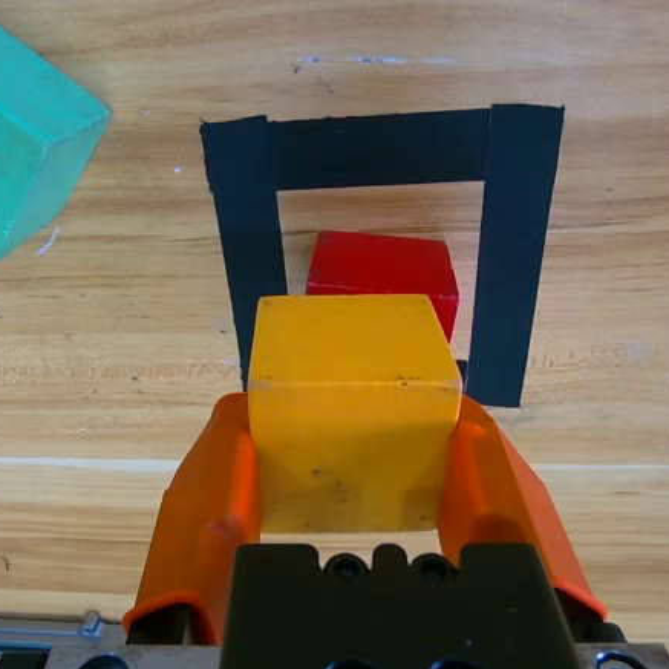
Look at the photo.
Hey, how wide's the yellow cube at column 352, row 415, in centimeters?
4.2 centimeters.

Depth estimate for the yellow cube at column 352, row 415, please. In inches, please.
4.7 inches.

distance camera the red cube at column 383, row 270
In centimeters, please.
16.8 centimeters.

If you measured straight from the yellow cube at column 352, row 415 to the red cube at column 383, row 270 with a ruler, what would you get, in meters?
0.063 meters.

